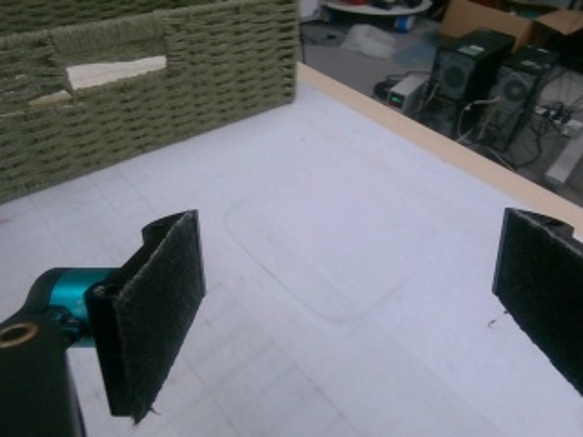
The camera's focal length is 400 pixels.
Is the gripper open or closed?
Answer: It is open.
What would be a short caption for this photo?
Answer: Robot gripper over a white-covered table beside a basket
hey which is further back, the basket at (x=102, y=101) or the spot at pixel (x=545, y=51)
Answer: spot at pixel (x=545, y=51)
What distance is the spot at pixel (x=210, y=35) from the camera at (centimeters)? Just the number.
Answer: 36.5
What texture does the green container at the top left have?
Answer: It has a woven, wicker-like texture.
